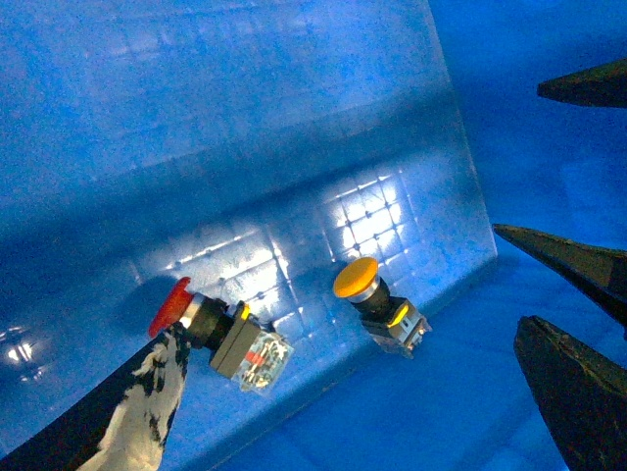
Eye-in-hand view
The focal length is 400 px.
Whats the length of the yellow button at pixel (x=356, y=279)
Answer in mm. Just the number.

37

